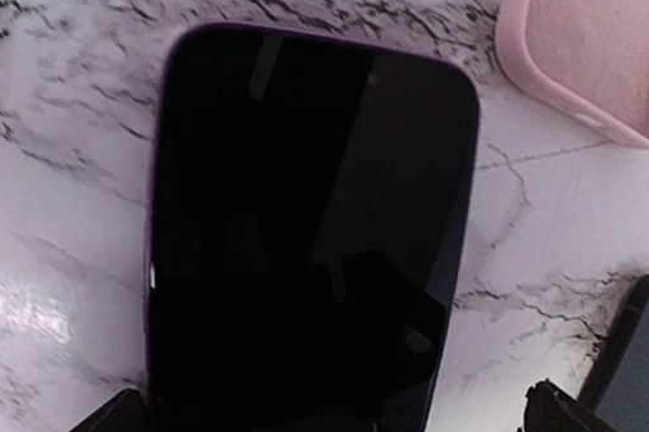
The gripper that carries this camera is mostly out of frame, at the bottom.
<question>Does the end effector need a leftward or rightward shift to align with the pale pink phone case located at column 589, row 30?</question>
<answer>right</answer>
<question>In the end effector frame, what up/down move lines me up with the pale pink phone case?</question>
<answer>8.4 centimetres up</answer>
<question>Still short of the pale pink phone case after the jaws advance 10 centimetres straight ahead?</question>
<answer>no</answer>
